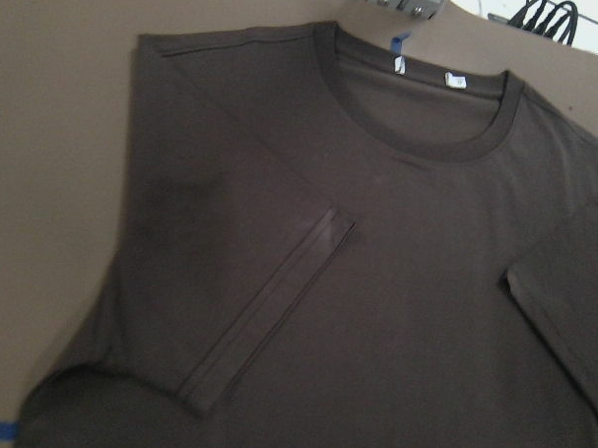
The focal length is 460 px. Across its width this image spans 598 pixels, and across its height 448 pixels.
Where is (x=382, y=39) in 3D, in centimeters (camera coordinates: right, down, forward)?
(7.3, -16.2, 40.3)

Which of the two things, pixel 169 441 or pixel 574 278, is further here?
pixel 574 278

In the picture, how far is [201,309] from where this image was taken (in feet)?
0.972

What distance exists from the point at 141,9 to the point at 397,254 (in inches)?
10.65

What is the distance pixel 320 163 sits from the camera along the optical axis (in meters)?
0.351

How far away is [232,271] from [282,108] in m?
0.135

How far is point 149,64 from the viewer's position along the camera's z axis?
13.37 inches

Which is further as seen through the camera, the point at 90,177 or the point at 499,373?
the point at 499,373

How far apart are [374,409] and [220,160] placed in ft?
0.666

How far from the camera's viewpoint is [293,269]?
320mm

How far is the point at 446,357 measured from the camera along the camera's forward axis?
0.329 meters

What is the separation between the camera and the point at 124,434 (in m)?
0.265

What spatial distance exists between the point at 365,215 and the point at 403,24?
0.191 metres

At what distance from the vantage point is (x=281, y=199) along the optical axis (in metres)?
0.334

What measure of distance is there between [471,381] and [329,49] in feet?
0.928

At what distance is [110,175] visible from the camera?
309 millimetres

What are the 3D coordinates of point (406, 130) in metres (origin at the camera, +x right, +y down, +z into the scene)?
(0.089, -0.078, 0.382)

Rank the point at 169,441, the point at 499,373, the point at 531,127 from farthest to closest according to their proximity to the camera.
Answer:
the point at 531,127
the point at 499,373
the point at 169,441

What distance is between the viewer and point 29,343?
26.8cm

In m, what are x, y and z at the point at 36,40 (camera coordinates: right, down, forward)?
(-0.185, -0.129, 0.324)

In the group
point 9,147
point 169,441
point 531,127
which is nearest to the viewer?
point 169,441

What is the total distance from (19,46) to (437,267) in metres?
0.341
